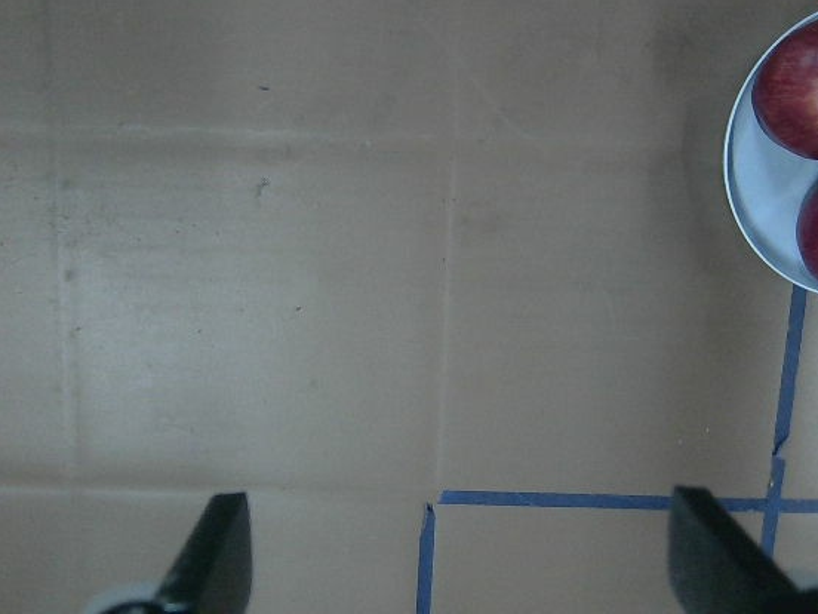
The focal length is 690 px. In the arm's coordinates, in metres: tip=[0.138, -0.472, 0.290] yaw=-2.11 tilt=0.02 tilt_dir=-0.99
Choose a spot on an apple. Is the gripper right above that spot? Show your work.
Apple: pixel (814, 86)
Going straight down, the gripper lands at: (422, 313)
Error right in the image ≈ 0.206 m
Error up in the image ≈ 0.125 m
Image right, in the arm's axes = (cos(yaw), sin(yaw)) = (cos(-2.11), sin(-2.11)) = (-0.513, -0.858)
Image up, in the arm's axes = (-sin(yaw), cos(yaw)) = (0.858, -0.513)
Move = error right · image right + error up · image up = 0.206 · (-0.513, -0.858) + 0.125 · (0.858, -0.513) = (0.002, -0.241) m
New position = tip + move = (0.138, -0.472) + (0.002, -0.241) = (0.140, -0.713) m
Distance to move = √(0.002² + (-0.241)²) = 0.241 m
Lined up (within 0.02 m)? 0.241 ≥ 0.02, so no
